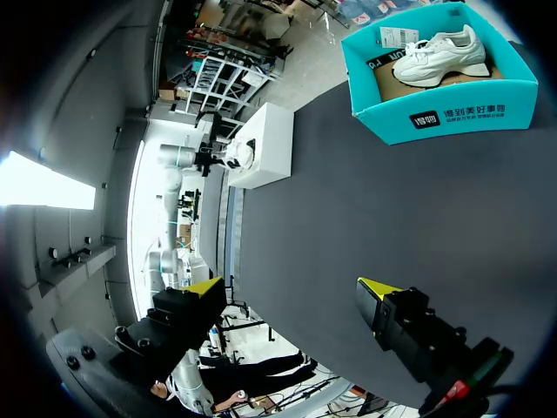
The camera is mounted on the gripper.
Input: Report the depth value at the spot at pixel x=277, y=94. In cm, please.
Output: Around 258.9 centimetres.
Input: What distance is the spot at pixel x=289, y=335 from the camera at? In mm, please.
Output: The camera is 628 millimetres from the spot at pixel x=289, y=335.
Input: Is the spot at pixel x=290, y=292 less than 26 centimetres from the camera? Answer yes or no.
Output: No
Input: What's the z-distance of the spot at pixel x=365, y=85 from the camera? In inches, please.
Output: 13.2 inches or so.
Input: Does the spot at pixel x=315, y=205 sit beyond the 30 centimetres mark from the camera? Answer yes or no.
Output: Yes
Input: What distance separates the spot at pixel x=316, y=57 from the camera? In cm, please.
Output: 183.5 centimetres or so.
